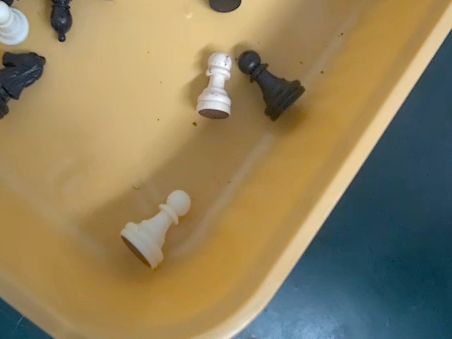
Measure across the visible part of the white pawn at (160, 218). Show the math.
Real size ≈ 3.3 cm
Edges: (135, 254), (181, 190)
Apparent size = √((181 − 135)² + (254 − 190)²) = 79 px
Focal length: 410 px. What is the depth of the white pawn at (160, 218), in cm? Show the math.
Distance = focal length × real size / apparent size = 410 × 3.3 / 79 = 17.1 cm
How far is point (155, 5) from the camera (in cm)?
19.2
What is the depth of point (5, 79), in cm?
17.0
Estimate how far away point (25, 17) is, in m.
0.180
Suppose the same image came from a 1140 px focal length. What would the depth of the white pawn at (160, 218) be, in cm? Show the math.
Distance = focal length × real size / apparent size = 1140 × 3.3 / 79 = 47.6 cm
